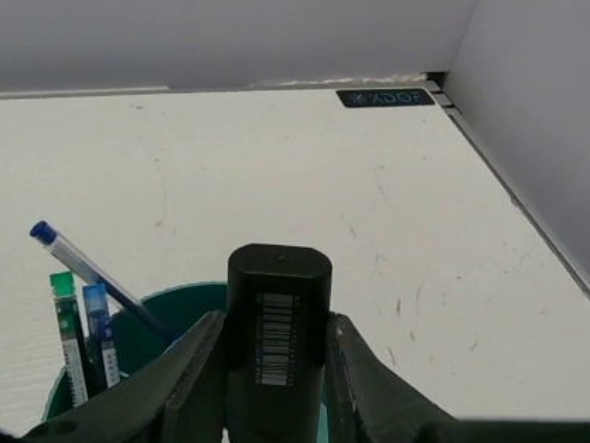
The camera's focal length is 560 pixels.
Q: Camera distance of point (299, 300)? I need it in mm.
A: About 130 mm from the camera.
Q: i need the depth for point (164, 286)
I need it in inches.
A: Around 15.4 in.
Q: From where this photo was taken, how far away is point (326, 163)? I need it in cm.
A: Around 52.0 cm.
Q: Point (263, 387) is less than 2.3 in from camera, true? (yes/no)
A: No.
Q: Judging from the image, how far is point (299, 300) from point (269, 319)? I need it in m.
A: Close to 0.009 m.
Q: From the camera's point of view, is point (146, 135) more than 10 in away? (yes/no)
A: Yes.
